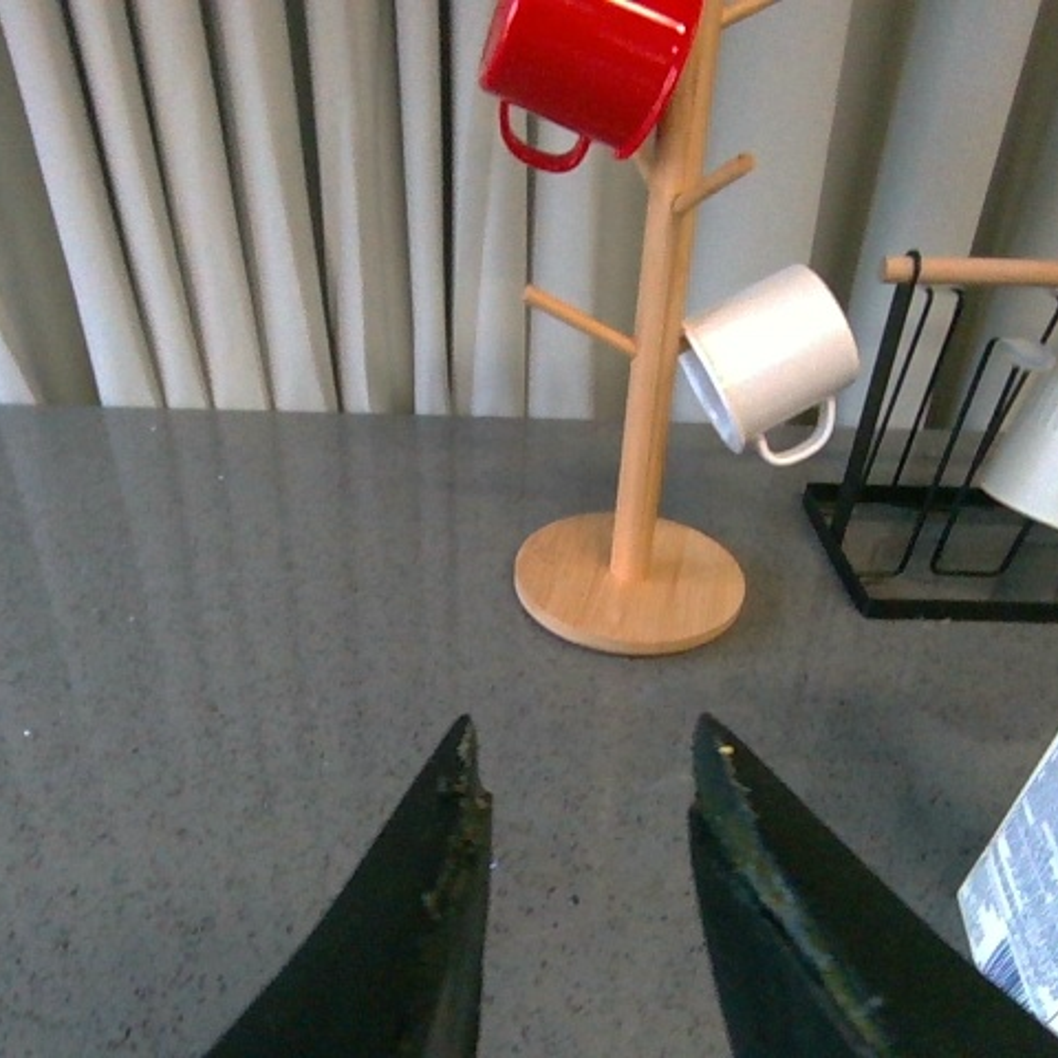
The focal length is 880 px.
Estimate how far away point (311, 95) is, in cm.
57.6
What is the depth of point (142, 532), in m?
0.540
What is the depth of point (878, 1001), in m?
0.060
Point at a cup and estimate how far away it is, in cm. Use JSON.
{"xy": [772, 353], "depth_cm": 40.2}
